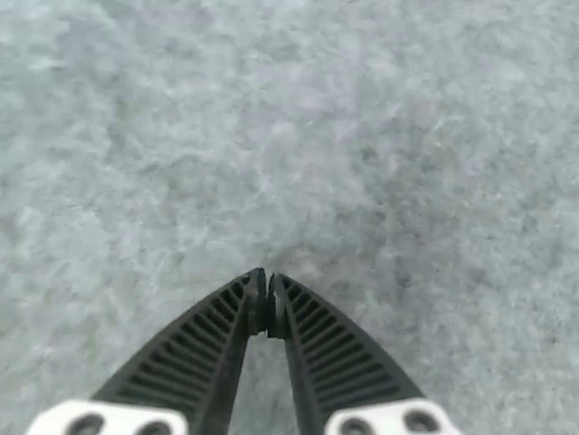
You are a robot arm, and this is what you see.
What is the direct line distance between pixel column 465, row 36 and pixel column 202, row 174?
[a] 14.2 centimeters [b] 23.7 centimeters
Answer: [a]
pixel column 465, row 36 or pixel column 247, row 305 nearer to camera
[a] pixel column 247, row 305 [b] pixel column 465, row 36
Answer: [a]
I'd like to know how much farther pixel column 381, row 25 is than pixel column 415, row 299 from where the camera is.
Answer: 2.6 centimeters
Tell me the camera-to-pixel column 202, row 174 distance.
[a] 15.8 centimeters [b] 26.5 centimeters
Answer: [a]
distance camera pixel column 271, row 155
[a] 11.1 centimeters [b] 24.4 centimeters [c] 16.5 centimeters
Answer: [c]
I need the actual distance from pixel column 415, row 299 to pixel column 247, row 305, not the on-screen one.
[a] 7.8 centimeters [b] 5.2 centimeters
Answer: [a]
